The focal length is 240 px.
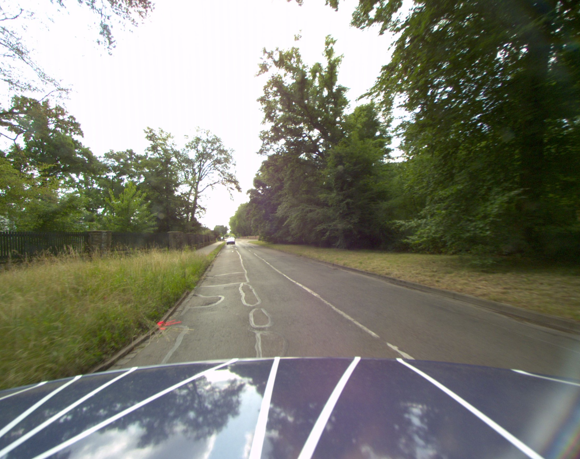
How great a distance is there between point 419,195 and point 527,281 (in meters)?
4.44

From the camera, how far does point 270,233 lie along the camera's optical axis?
1641 inches

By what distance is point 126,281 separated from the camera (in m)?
5.42

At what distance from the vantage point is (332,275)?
10.5 meters

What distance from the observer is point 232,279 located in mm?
9477

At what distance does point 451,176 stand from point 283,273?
8.05 meters

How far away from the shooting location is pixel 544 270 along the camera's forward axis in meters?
8.63

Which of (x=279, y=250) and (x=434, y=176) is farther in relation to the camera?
(x=279, y=250)

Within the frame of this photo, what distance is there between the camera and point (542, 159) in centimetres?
959

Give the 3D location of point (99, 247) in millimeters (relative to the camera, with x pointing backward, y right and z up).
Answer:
(-13946, -11692, -1124)

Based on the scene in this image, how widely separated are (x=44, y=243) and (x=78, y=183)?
71.5 m

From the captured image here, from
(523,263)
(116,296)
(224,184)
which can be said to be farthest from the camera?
(224,184)

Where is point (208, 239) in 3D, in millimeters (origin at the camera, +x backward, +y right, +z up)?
(-44047, -15584, -2005)

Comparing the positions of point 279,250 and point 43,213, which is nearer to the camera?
point 43,213

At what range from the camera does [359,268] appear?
1114cm

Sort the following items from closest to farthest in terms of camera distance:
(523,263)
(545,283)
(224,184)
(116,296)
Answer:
(116,296), (545,283), (523,263), (224,184)

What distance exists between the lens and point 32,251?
36.8 feet

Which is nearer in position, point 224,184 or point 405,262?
point 405,262

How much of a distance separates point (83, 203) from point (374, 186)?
20.9 m

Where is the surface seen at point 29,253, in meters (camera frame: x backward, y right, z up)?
(-11.04, -12.92, -1.20)

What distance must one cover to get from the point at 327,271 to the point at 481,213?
6.37 metres

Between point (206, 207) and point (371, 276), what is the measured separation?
4741 cm

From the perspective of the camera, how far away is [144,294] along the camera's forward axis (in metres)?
5.25
